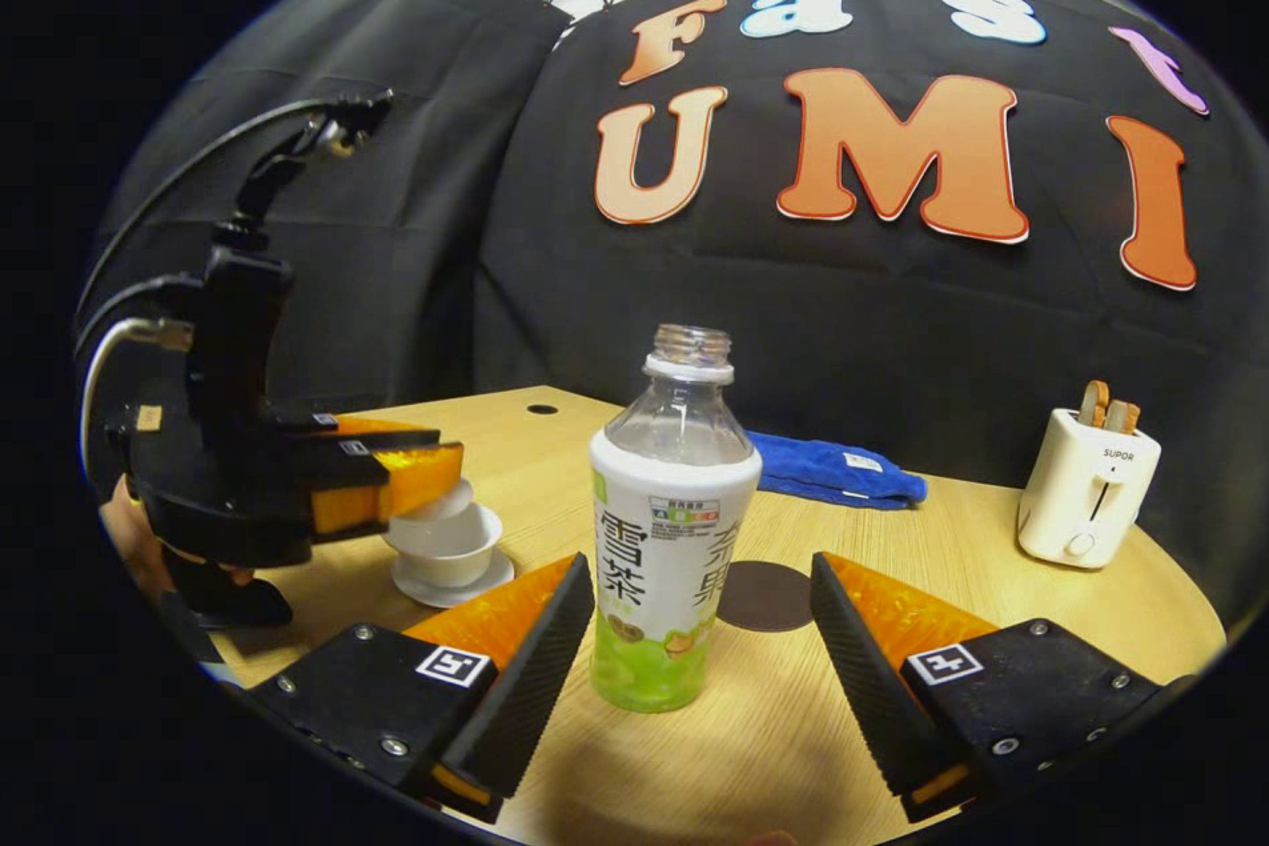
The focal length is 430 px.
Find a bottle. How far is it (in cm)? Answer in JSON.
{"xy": [673, 454], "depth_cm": 11.2}
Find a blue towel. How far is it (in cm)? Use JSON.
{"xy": [820, 470], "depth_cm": 46.5}
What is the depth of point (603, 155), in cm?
72.6
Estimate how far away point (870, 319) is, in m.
0.511
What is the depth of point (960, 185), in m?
0.411
